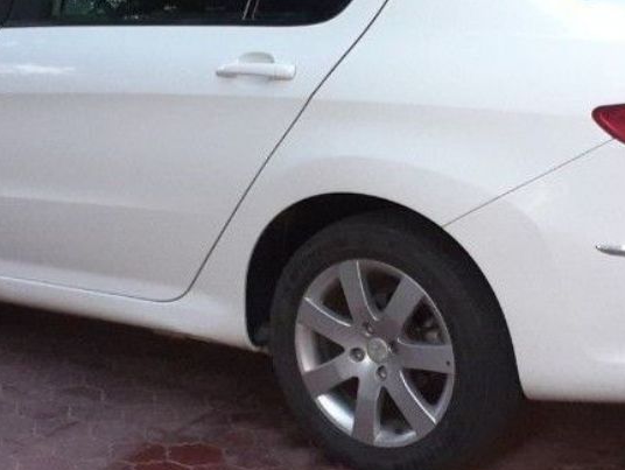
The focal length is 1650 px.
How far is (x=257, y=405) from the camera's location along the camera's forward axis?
16.3 ft

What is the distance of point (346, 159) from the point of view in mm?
4158

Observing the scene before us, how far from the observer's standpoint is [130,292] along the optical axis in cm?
472

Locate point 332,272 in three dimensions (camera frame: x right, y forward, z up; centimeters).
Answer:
(5, 429, -10)

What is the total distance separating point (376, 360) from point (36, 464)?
3.23 feet

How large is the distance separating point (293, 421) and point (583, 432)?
83 centimetres

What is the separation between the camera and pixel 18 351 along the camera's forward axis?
545cm

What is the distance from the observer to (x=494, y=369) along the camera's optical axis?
4.10 meters

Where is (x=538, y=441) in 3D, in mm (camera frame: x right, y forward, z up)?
(631, 4682, -576)

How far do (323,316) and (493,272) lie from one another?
1.80 feet

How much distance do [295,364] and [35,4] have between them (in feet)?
4.40

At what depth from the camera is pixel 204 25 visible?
450 cm

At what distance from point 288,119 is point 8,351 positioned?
1.64m

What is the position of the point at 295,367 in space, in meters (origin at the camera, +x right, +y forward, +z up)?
(-0.05, 4.45, -0.35)

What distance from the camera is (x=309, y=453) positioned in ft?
15.1

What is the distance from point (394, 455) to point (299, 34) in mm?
1121

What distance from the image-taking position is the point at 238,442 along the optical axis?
4.69m

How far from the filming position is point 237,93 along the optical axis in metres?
4.36
